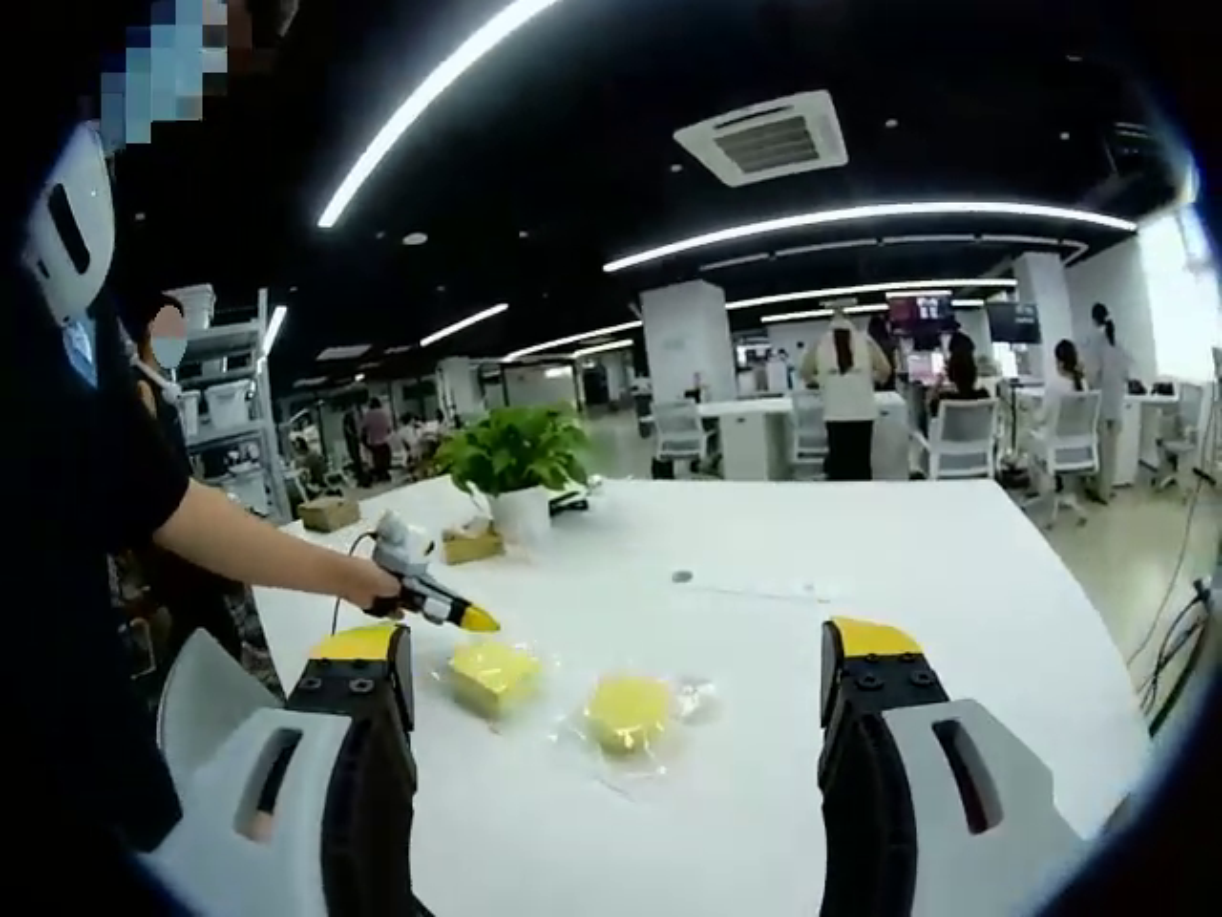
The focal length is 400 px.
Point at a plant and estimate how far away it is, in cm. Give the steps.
Position in the image: (524, 447)
Endpoints: (512, 407), (512, 491)
Size in the image = 491 - 407 = 84 px
Actual size ≈ 18.8 cm
Distance = focal length · actual size / size in the image = 400 · 18.8 / 84 = 89.5 cm
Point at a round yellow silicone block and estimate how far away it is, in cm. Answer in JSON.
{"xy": [631, 705], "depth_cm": 32.8}
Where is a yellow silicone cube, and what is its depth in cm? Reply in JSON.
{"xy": [493, 673], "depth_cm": 38.9}
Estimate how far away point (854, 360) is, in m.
2.245
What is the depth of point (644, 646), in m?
0.477
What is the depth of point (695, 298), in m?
5.445
